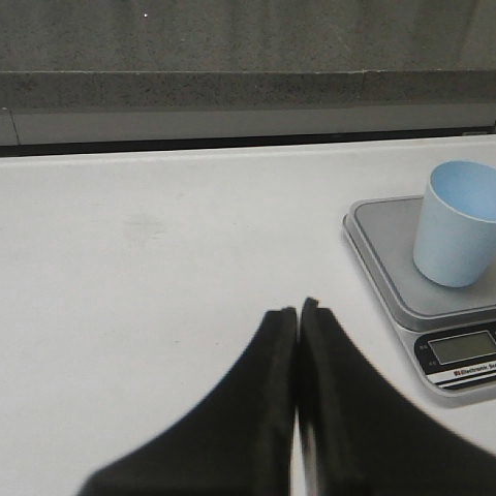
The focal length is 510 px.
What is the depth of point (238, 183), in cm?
55.2
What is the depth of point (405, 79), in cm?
59.5
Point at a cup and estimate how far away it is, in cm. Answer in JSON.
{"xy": [474, 206], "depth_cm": 42.1}
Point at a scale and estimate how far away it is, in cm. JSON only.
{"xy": [490, 333], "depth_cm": 40.4}
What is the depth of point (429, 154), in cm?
64.3
